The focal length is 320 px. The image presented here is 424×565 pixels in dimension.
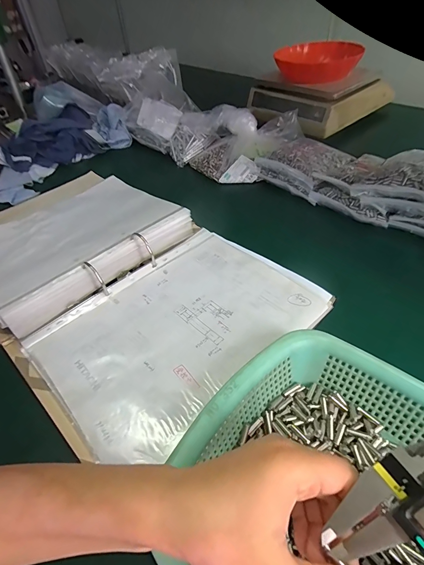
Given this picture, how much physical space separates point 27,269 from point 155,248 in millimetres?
183

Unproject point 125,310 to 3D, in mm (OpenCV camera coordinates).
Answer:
(-111, 35, 407)

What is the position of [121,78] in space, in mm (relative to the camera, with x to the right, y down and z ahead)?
(-272, -612, 952)

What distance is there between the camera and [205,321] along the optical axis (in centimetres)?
38.9

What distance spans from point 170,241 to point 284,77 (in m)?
0.61

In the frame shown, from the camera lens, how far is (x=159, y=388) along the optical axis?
328mm

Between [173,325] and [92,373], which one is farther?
[173,325]

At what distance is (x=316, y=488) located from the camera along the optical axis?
168 millimetres

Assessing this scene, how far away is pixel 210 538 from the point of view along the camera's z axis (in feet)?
0.51

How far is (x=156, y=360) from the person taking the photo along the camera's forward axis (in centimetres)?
35.3

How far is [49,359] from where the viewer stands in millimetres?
361

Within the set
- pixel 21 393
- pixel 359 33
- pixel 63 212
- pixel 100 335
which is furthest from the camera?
pixel 359 33

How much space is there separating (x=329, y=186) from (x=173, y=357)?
442mm

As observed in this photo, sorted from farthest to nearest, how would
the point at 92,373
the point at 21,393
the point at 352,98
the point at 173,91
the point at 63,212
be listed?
1. the point at 173,91
2. the point at 352,98
3. the point at 63,212
4. the point at 21,393
5. the point at 92,373

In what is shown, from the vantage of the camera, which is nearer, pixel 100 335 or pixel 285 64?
pixel 100 335

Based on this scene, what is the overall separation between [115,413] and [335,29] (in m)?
2.18

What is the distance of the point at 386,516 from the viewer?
0.536ft

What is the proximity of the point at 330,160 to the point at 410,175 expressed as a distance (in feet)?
0.67

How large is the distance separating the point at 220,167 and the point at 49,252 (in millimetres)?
407

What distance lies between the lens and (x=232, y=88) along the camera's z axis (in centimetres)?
108.7

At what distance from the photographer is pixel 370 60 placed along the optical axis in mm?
1789

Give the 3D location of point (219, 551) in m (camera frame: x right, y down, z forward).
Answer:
(0.004, 0.131, 0.154)

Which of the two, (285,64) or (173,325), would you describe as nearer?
(173,325)
